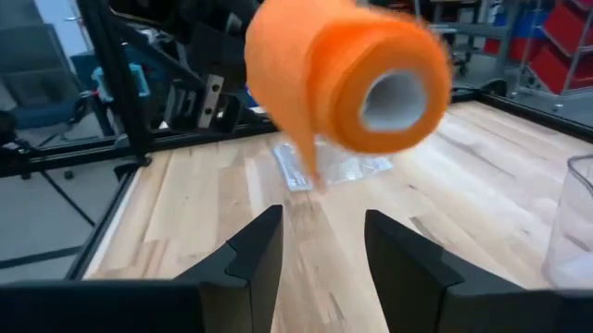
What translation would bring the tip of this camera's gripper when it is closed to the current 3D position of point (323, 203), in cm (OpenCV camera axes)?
(2.1, 2.6, 27.8)

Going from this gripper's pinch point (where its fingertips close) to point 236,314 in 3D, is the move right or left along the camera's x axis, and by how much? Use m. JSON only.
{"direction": "left", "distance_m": 0.021}

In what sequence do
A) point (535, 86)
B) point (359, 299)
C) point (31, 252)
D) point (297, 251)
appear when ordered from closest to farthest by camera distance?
1. point (359, 299)
2. point (297, 251)
3. point (31, 252)
4. point (535, 86)

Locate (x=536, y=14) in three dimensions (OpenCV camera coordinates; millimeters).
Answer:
(1982, -1286, 2479)

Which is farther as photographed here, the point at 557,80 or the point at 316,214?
the point at 557,80

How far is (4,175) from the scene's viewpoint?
526mm

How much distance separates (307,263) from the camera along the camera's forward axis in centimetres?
30.2

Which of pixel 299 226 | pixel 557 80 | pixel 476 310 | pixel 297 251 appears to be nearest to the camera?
pixel 476 310

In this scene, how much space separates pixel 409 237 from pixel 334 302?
0.676 ft

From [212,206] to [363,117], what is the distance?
350 mm

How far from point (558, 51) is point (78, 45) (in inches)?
173.19

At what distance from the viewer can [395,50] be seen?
0.244 ft

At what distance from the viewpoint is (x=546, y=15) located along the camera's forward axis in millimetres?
2413

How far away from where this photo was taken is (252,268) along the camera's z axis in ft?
0.20

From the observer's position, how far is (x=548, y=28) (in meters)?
2.39

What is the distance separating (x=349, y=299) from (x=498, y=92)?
64.5 centimetres

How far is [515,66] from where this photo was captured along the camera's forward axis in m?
2.77

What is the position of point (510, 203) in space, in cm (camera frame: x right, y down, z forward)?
(25.3, 4.2, 35.7)

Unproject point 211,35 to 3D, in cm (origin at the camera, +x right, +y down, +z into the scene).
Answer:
(-5.2, -8.0, 17.9)

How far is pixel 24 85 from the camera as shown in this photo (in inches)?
87.23

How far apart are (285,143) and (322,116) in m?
0.47

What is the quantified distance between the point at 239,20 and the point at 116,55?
0.41 meters

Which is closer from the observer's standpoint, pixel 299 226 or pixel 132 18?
pixel 132 18

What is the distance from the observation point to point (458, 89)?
68.7 centimetres

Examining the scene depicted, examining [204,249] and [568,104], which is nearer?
[204,249]

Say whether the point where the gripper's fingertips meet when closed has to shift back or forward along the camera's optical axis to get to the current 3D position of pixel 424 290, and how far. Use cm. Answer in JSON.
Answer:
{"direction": "back", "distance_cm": 4.3}

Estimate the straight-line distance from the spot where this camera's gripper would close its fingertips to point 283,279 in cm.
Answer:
20.0
